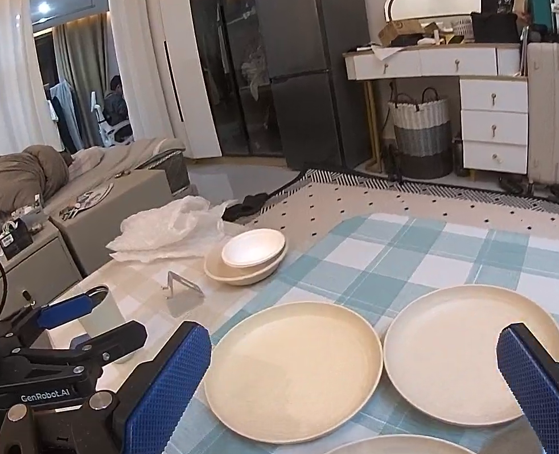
**Question:** What is the true 3D distance from the spot at pixel (81, 221) to the spot at pixel (67, 180)?
**Answer:** 4 feet.

**Question:** What is the true 3D distance from the spot at pixel (238, 6) to the spot at pixel (335, 107)?
**Answer:** 5 feet.

**Question:** What is the true 3D distance from the spot at pixel (275, 102) to the spot at pixel (286, 293)?
**Answer:** 7 feet.

**Question:** The spot at pixel (502, 295) vs the spot at pixel (275, 102): is the first one nearer the camera?
**Answer:** Yes.

**Question:** How much more distant than the spot at pixel (81, 221) is the spot at pixel (67, 180)?
**Answer:** 3 feet.

**Question:** Estimate the camera's range to the spot at pixel (286, 293).
**Answer:** 2 feet.

**Question:** Estimate depth: the spot at pixel (238, 6).
**Answer:** 9 feet.

**Question:** Is the spot at pixel (335, 107) less than 20 feet out from the lens?
**Answer:** Yes.

